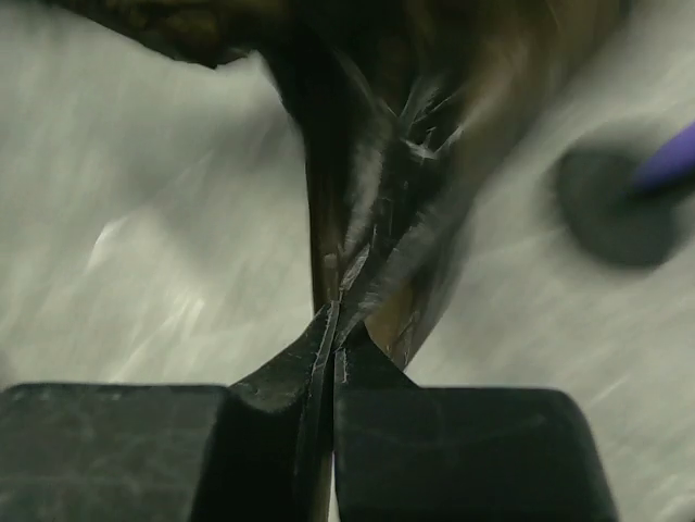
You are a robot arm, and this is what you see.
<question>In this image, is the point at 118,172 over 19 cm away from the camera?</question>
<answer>Yes</answer>
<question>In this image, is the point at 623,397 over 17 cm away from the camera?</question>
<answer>Yes</answer>
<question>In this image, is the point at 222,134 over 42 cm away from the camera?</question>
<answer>No</answer>
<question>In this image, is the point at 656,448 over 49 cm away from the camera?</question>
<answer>No</answer>
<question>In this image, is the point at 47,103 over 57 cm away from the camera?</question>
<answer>No</answer>
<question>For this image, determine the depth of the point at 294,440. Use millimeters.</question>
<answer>49 mm</answer>
